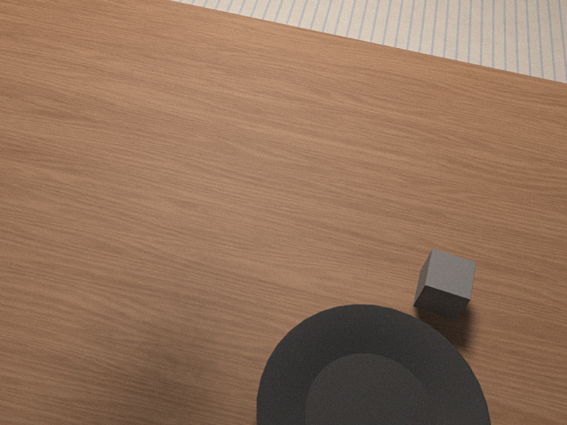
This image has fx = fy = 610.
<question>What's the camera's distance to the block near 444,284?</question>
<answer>61.0cm</answer>
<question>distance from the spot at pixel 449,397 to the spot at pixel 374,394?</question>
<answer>7.2cm</answer>
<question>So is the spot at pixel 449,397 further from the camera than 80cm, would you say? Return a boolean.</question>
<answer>false</answer>
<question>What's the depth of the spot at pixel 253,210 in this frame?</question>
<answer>70.0cm</answer>
